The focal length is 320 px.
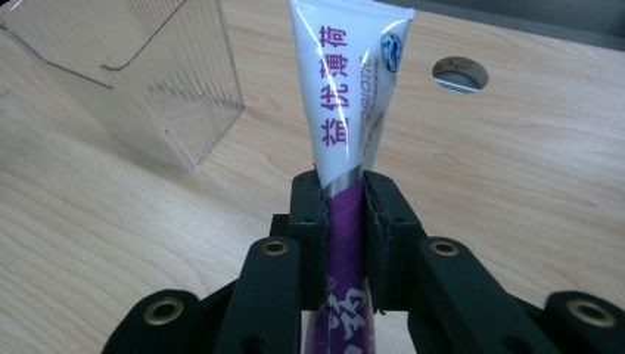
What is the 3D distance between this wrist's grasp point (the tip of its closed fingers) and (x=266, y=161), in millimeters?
152

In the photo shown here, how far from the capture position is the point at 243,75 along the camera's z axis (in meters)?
0.309

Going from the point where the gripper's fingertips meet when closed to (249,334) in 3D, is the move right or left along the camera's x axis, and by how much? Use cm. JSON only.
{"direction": "left", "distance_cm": 1.9}

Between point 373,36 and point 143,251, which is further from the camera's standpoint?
point 143,251

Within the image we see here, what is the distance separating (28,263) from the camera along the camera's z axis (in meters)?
0.225

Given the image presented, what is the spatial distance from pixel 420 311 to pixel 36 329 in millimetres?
246

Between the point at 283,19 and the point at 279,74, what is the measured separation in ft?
0.288

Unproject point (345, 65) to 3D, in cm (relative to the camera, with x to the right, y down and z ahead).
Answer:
(1.0, -3.1, 8.9)

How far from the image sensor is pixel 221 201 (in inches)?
9.46

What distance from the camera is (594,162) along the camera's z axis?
239mm

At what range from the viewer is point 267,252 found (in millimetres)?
70

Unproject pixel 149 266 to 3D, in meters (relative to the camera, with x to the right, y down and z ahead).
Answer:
(-0.110, 0.060, 0.217)

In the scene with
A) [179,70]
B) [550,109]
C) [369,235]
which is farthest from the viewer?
[550,109]

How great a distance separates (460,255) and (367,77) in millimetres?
53

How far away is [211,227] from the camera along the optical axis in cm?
22.9

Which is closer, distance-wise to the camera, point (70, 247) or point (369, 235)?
point (369, 235)

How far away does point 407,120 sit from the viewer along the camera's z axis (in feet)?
0.887

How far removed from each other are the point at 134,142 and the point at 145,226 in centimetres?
7.3

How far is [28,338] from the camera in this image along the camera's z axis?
19.9 cm

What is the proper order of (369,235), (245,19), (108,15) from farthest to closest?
(245,19) → (108,15) → (369,235)

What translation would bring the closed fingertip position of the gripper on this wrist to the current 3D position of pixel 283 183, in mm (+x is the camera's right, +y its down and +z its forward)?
(-30, -4, 132)

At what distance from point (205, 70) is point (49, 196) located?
0.542ft

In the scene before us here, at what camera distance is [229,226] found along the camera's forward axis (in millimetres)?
229

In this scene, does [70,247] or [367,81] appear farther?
[70,247]

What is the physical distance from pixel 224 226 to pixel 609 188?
27.7cm

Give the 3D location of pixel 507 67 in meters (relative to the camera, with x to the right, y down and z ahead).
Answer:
(0.184, -0.104, 0.297)

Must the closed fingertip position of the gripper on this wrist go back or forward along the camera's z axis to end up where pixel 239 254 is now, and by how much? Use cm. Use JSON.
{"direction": "forward", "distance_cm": 10.6}
